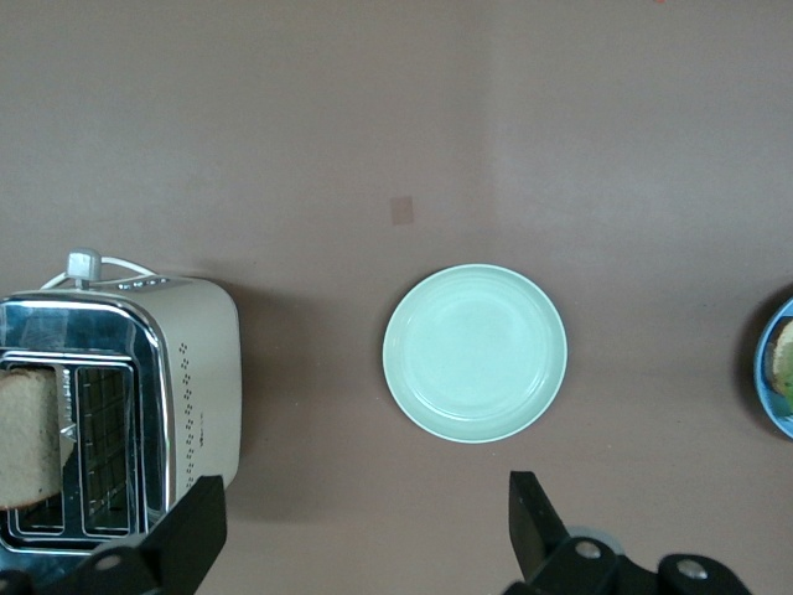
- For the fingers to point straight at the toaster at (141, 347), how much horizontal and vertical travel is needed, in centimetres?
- 18.4 cm to the left, then 1.1 cm up.
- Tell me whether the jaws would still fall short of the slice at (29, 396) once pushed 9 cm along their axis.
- Yes.
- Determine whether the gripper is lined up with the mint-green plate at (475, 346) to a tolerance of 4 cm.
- No.
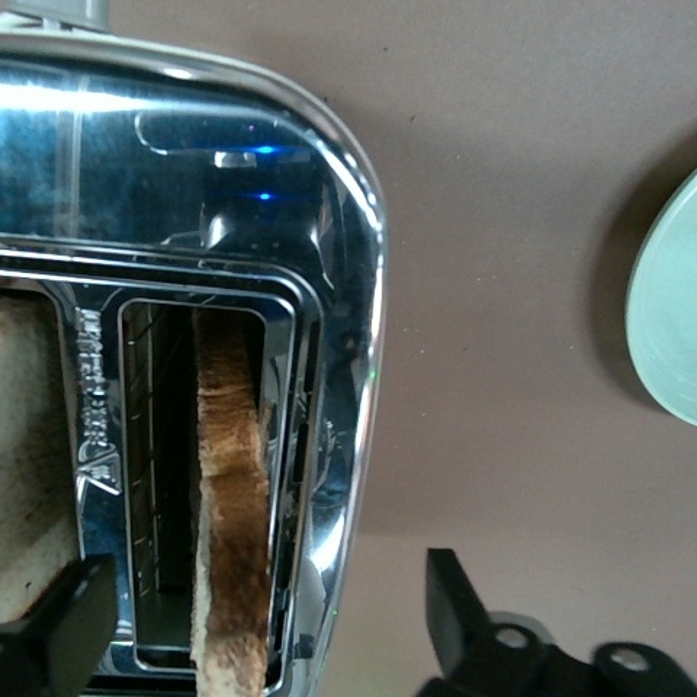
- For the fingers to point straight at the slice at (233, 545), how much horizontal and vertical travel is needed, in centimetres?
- 0.6 cm to the left, then 2.4 cm up.
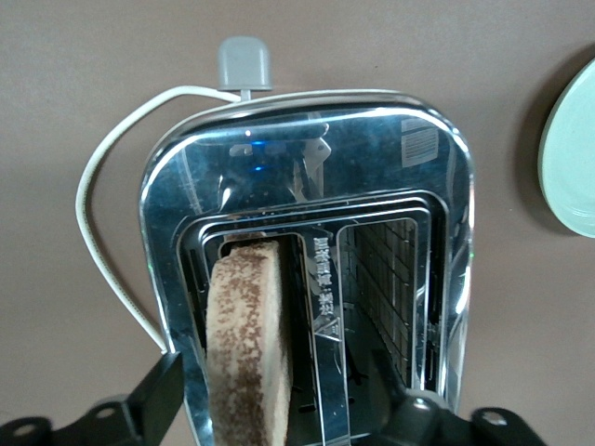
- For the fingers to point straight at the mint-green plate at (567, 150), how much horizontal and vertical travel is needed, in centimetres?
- 27.1 cm to the right, then 12.0 cm up.
